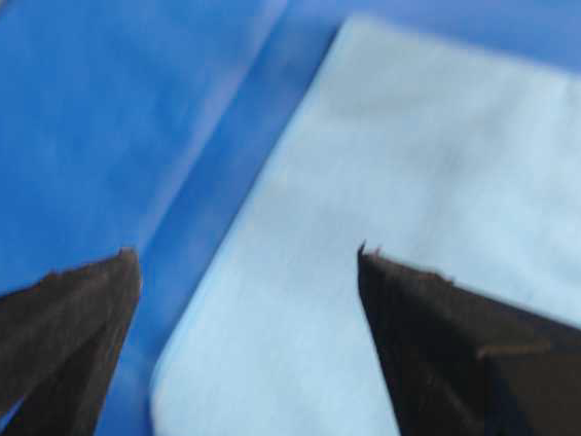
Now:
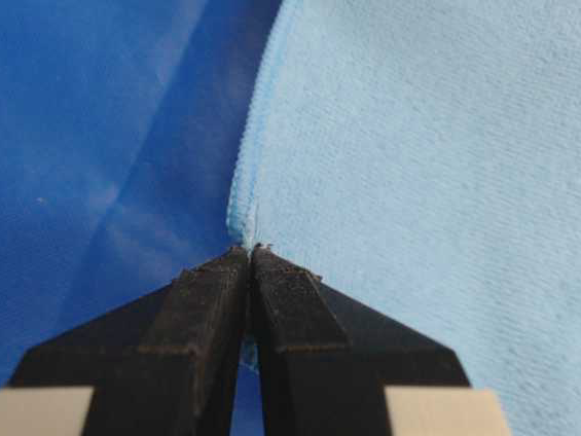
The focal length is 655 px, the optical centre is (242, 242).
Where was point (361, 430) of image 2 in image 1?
on the gripper
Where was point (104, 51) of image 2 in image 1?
[97, 236]
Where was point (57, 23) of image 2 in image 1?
[65, 215]
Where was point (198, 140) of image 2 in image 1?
[160, 299]
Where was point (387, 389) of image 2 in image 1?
on the gripper
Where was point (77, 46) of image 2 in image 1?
[78, 231]
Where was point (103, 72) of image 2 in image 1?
[95, 249]
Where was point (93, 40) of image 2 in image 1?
[90, 228]
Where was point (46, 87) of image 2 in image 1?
[53, 257]
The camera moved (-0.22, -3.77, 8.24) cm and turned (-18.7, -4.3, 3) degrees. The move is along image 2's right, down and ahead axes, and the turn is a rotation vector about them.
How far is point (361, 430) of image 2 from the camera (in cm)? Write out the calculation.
Same point in image 1: it moves with the camera, so can't triangulate
Depth by eye ≈ 7.4 cm
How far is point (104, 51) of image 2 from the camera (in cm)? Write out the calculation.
Same point in image 1: (97, 236)
Lens distortion: small
With the camera's turn undone = (97, 236) rotated by (18.7, 4.3, -3) degrees = (136, 22)
Parallax in x = 136 − 104 = 32 px
Pixels from centre = 136 − 242 = -106 px
Depth = (focal length × move right − pixels from centre × move ahead) ÷ parallax = (655 × (-0.22) − (-106) × 8.24) ÷ 32 = (-144.1 − (-873.44)) ÷ 32 = 729.34 ÷ 32 = 22.8 cm
